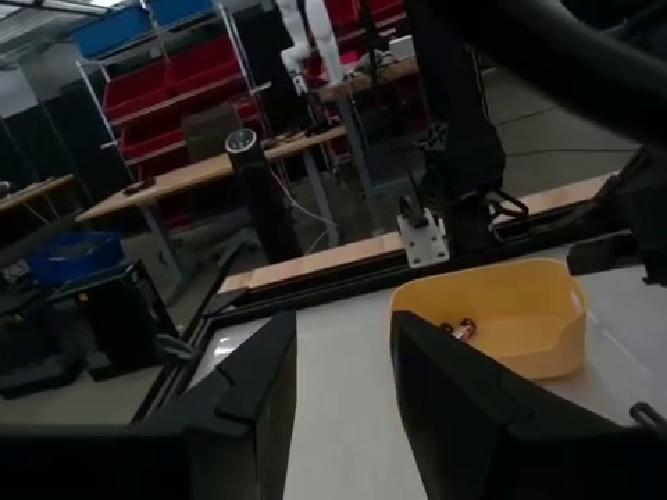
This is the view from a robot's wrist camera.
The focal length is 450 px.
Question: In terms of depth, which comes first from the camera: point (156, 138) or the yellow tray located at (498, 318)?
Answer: The yellow tray located at (498, 318)

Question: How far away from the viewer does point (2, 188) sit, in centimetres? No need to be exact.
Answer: 347 centimetres

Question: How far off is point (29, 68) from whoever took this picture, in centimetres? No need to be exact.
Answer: 382 centimetres

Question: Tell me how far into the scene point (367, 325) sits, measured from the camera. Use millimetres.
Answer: 517 millimetres

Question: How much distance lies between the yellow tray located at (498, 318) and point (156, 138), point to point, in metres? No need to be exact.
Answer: 3.59 metres

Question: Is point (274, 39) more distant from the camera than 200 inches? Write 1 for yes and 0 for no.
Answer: 0

